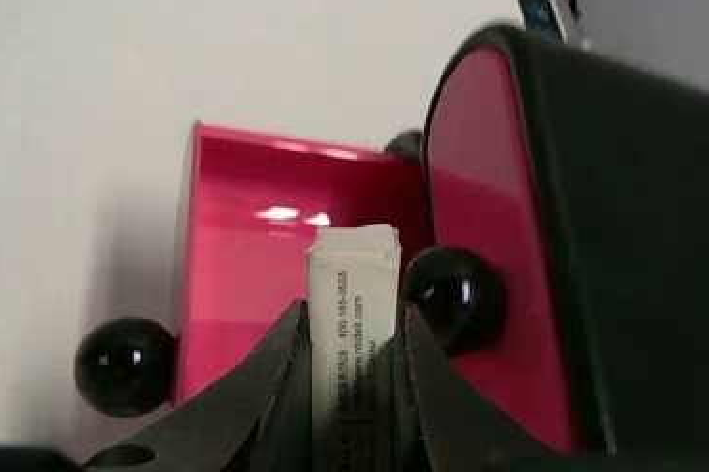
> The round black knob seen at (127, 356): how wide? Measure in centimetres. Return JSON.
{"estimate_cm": 2.7}
